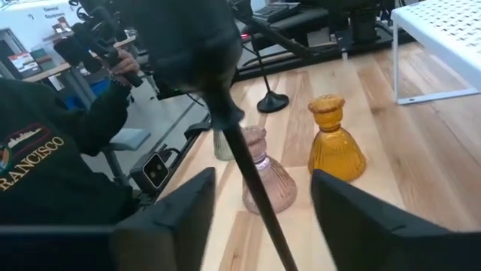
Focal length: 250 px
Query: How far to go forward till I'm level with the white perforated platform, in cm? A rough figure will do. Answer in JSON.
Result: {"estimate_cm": 16}
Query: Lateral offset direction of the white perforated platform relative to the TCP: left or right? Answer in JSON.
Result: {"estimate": "right"}
